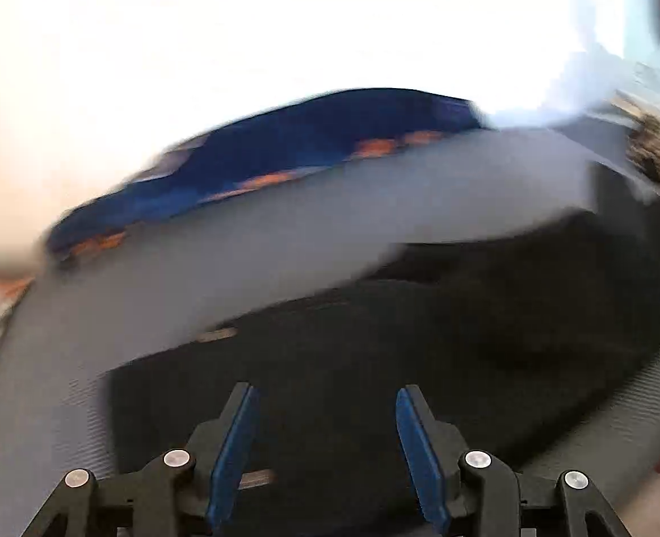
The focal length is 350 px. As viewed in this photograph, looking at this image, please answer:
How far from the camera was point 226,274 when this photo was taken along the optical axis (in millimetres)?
418

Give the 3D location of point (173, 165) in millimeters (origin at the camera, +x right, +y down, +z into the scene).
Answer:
(-233, -158, 472)

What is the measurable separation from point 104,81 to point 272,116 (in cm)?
29.4

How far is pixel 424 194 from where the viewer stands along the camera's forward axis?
0.498m

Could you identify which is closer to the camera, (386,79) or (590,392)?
(590,392)

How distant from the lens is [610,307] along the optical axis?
0.917ft

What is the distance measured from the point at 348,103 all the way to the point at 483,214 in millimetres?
280

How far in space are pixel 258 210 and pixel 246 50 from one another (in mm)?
274

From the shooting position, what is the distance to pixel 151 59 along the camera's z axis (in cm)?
43.1

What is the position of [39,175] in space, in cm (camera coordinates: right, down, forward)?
(-51.5, -18.2, 44.8)

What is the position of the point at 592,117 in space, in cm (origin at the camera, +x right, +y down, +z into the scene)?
(75.3, -45.6, 72.8)

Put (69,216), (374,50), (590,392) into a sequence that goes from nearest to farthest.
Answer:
(590,392)
(69,216)
(374,50)

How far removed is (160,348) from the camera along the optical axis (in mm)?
331

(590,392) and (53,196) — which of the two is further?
(53,196)

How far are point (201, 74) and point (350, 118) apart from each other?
0.255 metres

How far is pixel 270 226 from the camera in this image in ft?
1.565

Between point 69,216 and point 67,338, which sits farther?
point 69,216

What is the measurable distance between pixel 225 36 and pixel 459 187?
444 mm

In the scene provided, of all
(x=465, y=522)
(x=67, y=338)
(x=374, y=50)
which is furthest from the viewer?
(x=374, y=50)

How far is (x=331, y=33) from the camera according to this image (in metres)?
0.503

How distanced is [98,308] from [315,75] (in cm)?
50.2

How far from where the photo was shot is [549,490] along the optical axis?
6.2cm

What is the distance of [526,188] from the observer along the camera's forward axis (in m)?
0.486
